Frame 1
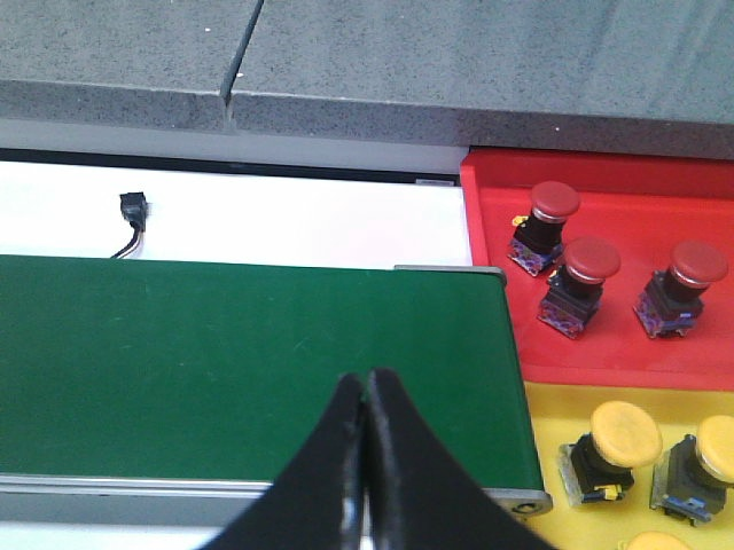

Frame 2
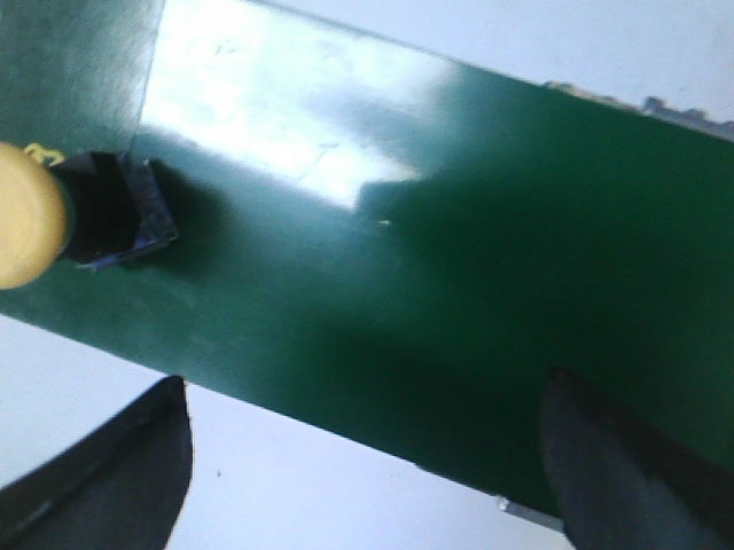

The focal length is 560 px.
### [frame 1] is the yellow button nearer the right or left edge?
Right

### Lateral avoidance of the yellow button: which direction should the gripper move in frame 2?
Right

